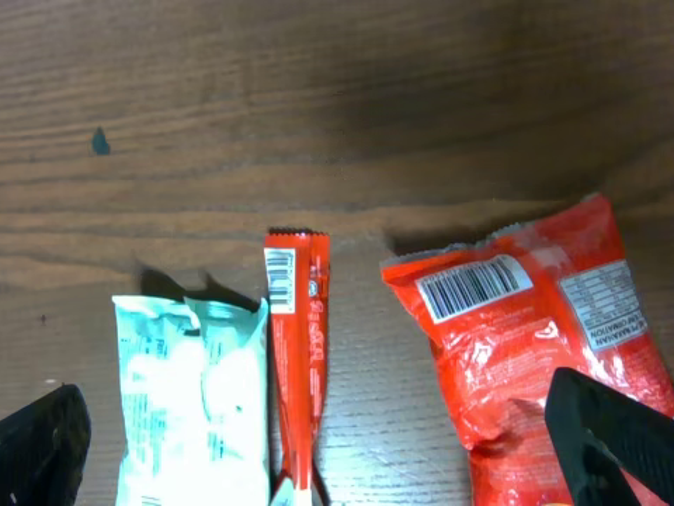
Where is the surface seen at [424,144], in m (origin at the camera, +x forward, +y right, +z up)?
(0.235, 0.044, 0.055)

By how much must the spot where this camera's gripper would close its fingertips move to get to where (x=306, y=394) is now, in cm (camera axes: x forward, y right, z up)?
(12.6, -0.8, -3.4)

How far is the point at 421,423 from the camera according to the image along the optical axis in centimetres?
23.1

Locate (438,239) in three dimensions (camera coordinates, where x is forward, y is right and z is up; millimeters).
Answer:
(233, 51, 7)

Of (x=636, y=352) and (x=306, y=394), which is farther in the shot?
(x=306, y=394)

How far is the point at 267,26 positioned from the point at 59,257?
0.568 ft

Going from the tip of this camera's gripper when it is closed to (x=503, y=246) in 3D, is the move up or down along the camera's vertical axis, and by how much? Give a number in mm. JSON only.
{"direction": "up", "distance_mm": 37}

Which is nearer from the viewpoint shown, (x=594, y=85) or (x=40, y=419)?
(x=40, y=419)

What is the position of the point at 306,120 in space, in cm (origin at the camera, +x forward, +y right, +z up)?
(23.9, -1.6, 7.0)

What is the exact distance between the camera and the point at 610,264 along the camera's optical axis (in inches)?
7.91

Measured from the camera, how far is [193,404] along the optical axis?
0.213 metres

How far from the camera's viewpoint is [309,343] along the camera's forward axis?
0.224 metres

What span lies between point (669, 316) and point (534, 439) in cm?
9.2

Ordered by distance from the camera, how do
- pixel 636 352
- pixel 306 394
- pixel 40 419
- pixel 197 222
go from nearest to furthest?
pixel 40 419 → pixel 636 352 → pixel 306 394 → pixel 197 222

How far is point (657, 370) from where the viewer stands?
192mm

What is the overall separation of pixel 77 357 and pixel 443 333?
19.6cm

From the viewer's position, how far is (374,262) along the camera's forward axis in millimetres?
235

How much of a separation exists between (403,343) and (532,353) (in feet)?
0.201

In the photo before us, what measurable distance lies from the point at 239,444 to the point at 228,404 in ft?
0.067

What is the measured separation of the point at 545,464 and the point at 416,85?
185mm

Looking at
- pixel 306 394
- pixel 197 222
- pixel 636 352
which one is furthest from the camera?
pixel 197 222

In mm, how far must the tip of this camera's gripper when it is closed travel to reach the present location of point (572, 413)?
52

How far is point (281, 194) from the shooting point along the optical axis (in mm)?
239

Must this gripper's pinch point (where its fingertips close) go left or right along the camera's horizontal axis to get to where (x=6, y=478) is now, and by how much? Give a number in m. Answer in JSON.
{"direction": "left", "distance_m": 0.046}

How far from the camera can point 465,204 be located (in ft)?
0.764

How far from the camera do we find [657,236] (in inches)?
8.91
